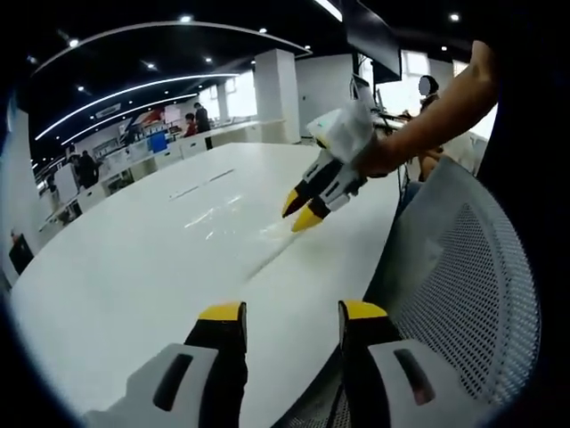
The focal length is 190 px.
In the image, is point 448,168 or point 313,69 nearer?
point 448,168

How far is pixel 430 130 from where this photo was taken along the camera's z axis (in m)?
0.208

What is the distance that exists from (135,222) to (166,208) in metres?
0.116

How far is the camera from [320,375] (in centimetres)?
13.9

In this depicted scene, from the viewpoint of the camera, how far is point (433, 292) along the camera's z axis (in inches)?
5.40

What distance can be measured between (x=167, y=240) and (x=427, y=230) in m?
0.489

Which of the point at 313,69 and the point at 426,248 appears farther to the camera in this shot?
the point at 313,69

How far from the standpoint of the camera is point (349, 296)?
222 mm

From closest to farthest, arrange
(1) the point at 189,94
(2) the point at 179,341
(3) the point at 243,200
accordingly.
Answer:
(2) the point at 179,341 → (3) the point at 243,200 → (1) the point at 189,94

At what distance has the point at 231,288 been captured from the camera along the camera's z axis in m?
0.247

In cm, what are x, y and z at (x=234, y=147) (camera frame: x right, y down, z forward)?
(-37.4, -44.8, 116.4)

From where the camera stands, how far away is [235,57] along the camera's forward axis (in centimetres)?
351.1

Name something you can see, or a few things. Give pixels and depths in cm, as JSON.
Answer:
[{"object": "bag", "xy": [236, 214], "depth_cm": 42.1}]

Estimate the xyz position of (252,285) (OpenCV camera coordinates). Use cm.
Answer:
(-5.4, 10.0, 25.1)

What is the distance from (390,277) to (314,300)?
0.396ft

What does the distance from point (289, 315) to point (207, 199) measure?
1.360 ft

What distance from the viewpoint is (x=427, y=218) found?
23.7cm

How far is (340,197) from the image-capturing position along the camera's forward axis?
10.35 inches
